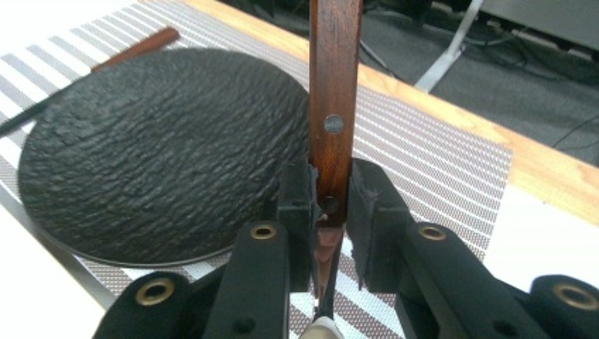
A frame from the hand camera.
width of the dark plate? Report lengths in centimeters. No need to be exact.

18

Looking at this photo, what's the depth of the striped mat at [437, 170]? Report lengths in centimeters. No need to be exact.

25

Is the wood-handled utensil or the dark plate the nearer one?

wood-handled utensil

